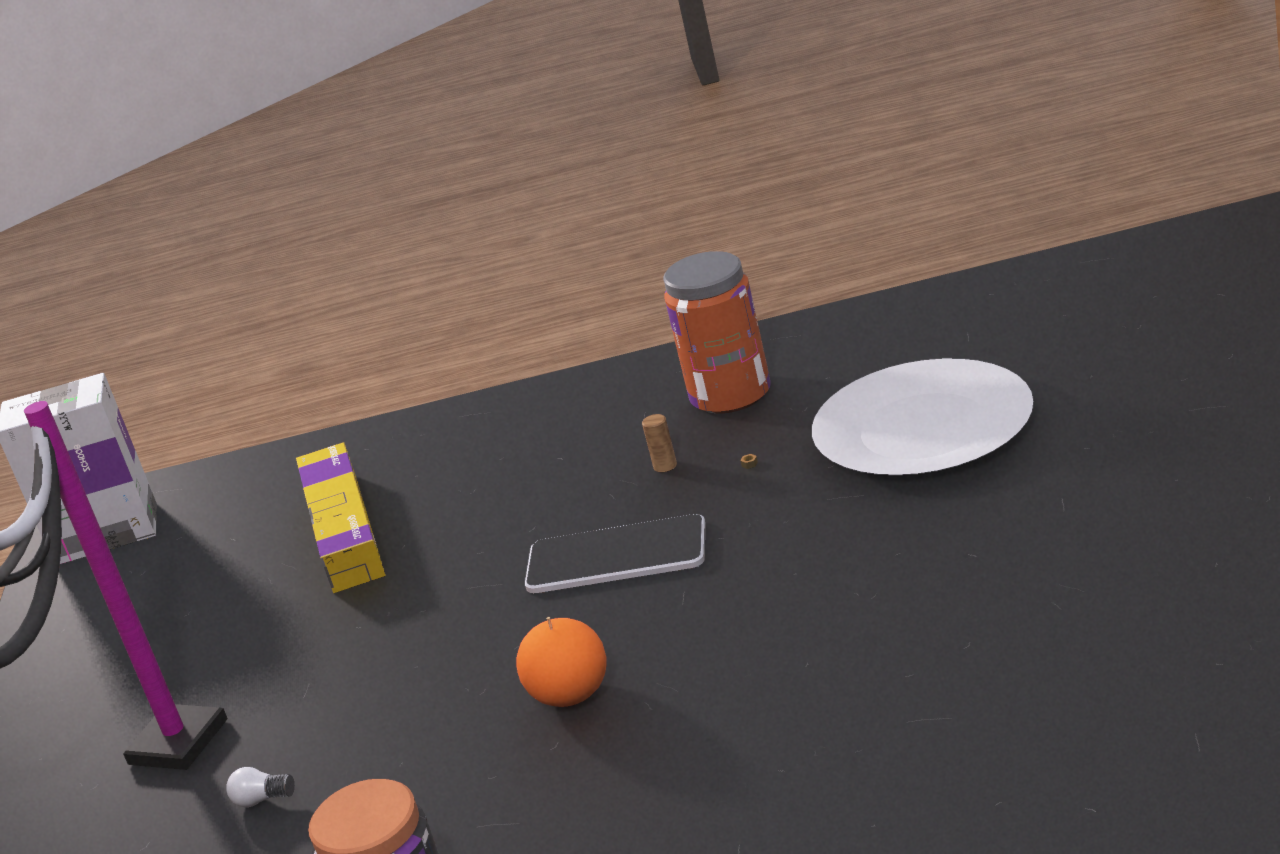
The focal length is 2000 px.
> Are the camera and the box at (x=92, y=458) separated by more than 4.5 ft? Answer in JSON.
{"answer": true}
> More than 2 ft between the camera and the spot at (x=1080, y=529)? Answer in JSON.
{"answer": true}
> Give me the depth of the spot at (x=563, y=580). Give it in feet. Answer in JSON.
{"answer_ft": 5.4}
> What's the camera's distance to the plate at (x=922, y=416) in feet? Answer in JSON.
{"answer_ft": 5.8}
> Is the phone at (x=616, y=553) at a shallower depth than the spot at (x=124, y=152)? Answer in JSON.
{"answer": true}
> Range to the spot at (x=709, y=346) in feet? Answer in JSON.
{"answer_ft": 6.0}
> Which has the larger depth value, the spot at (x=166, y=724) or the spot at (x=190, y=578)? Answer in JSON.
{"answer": "spot at (x=190, y=578)"}
